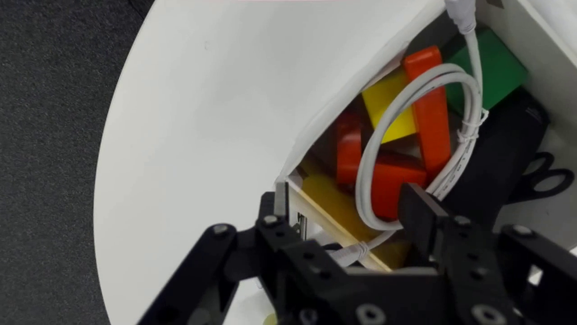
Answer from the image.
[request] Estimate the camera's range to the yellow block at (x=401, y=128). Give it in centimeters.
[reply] 24.8cm or so.
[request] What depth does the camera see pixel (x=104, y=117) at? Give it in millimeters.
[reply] Maybe 1167mm.
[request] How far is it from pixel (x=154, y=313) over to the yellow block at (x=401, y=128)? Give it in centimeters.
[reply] Just about 22.2cm.
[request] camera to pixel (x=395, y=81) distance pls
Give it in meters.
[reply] Depth: 0.236m.
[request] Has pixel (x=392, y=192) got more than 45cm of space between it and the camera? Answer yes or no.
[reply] No.
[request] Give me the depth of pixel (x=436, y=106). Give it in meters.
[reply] About 0.219m.
